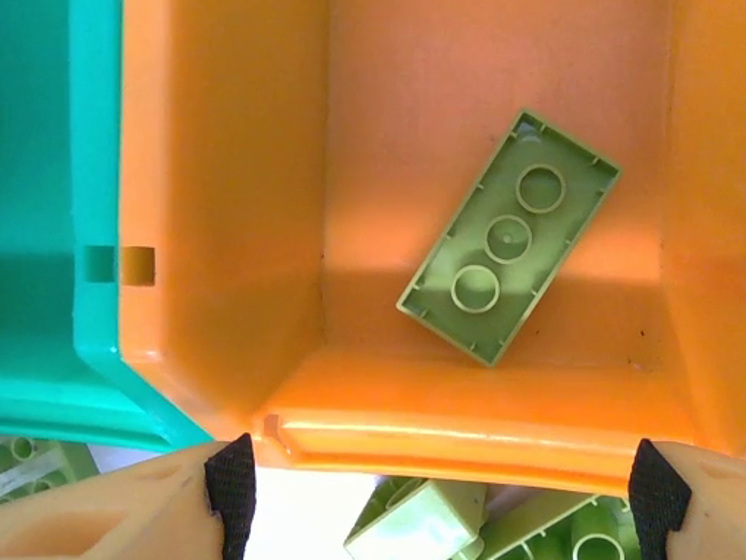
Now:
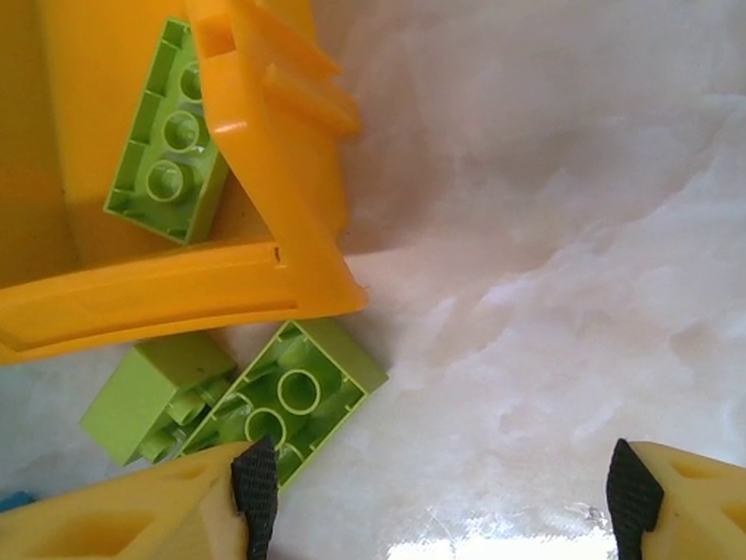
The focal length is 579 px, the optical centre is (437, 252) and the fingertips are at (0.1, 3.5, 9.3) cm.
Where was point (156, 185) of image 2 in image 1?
[463, 291]
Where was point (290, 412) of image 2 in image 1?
out of view
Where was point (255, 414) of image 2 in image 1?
out of view
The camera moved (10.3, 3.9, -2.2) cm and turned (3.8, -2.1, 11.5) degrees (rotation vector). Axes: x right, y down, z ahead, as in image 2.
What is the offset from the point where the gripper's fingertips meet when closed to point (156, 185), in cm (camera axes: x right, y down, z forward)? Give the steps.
Same point in image 1: (463, 291)
Lens distortion: small
Corrected for the turn = (463, 291) rotated by (-3.8, 2.1, -11.5) degrees = (496, 322)
Disparity in x = 496 - 156 = 340 px
Pixels from centre = 496 - 437 = 59 px
Depth = (focal length · move right - pixels from centre · move ahead) / disparity = (579 · 10.3 - 59 · (-2.2)) / 340 = (5963.7 - (-129.8)) / 340 = 6093.5 / 340 = 17.9 cm
Right of the camera = (x - centre x) · depth / focal length = (156 - 437) · 17.9 / 579 = -8.7 cm
Down from the camera = (y - centre y) · depth / focal length = (185 - 252) · 17.9 / 579 = -2.1 cm
Offset = (right, down, depth) - fingertips = (-8.7, -2.1, 17.9) - (0.1, 3.5, 9.3) = (-8.8, -5.6, 8.6) cm
Between the fingers? no
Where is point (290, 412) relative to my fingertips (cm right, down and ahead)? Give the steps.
Same point in image 1: out of view, so can't triangulate
Depth ≈ 16.8 cm
Right of the camera = (x - centre x) · depth / focal length = (290 - 437) · 16.8 / 579 = -4.3 cm
Down from the camera = (y - centre y) · depth / focal length = (412 - 252) · 16.8 / 579 = 4.6 cm
Offset = (right, down, depth) - fingertips = (-4.3, 4.6, 16.8) - (0.1, 3.5, 9.3) = (-4.4, 1.1, 7.5) cm
Between the fingers? no
